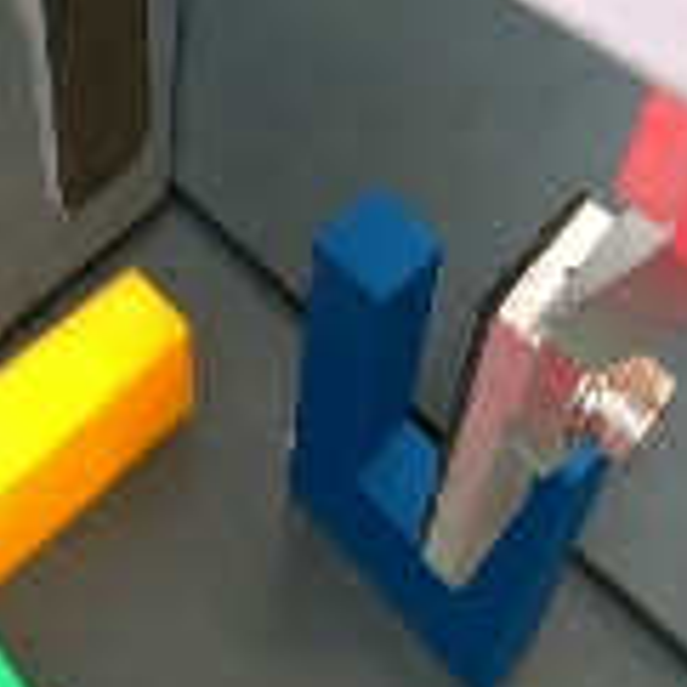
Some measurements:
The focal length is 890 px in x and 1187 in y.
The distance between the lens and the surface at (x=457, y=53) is 15.6 inches.
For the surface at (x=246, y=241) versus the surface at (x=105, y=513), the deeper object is the surface at (x=246, y=241).
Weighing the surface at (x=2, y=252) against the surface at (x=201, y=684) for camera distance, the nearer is the surface at (x=201, y=684).
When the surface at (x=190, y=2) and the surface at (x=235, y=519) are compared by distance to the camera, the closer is the surface at (x=235, y=519).
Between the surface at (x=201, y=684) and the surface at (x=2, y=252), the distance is 6.8 inches.
